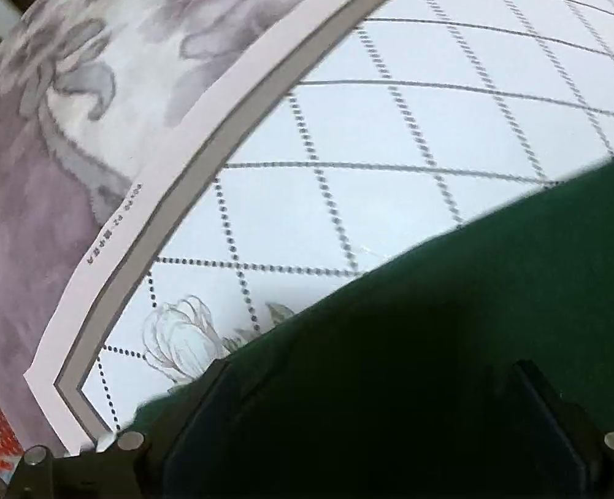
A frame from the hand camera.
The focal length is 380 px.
Input: Tell me the distance from the viewpoint to the point at (593, 21).
Output: ~18 cm
Input: What is the true 3D distance from the point at (411, 205) to the patterned bedspread located at (399, 118)?
Output: ~5 cm
Input: For this image, determine the depth of the patterned bedspread located at (399, 118).
Output: ~20 cm
Input: please estimate depth for the point at (360, 173)
Output: ~19 cm
Input: Of the point at (565, 412) and the point at (414, 118), which one is farther from the camera?
Output: the point at (414, 118)
Input: Give the depth of the point at (348, 212) relative to the camera.
Output: ~19 cm
Input: At what distance from the camera does the point at (411, 205) appear?
Output: ~18 cm
